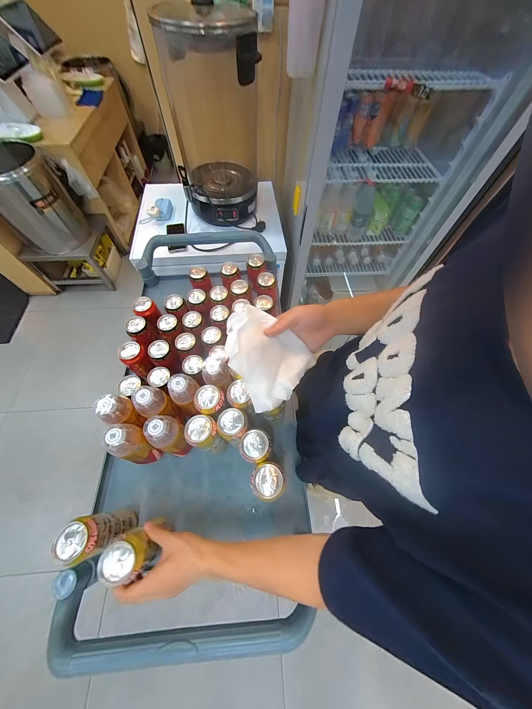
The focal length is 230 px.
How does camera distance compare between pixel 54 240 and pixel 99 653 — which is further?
pixel 54 240

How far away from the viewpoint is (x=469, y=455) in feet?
0.58

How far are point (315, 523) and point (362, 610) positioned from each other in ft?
3.90

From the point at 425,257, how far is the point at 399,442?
1.12 metres

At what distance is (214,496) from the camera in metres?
0.55

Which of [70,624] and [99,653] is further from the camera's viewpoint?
[70,624]

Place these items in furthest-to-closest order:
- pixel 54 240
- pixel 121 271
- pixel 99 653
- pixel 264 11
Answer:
pixel 121 271 > pixel 54 240 > pixel 264 11 > pixel 99 653

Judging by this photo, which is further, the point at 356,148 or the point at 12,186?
the point at 12,186

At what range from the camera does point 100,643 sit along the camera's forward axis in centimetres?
35.3

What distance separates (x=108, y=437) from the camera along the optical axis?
0.44 metres

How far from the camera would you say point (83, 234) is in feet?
5.20

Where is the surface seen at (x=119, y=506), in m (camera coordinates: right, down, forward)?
(-0.330, 0.341, 0.520)

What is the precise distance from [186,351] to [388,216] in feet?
3.34

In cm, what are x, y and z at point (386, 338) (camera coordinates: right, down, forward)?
(15.4, -2.1, 29.6)

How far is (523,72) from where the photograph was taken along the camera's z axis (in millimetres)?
587

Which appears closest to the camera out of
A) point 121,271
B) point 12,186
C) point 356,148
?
point 356,148

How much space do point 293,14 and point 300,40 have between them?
0.183 feet

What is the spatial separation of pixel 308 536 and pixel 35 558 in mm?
1596

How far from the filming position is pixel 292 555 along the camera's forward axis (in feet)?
1.15

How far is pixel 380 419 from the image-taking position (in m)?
0.27

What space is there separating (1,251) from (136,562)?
199.5 centimetres

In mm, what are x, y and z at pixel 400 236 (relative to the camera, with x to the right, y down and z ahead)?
(612, -537, 1051)

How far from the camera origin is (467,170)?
0.77 metres
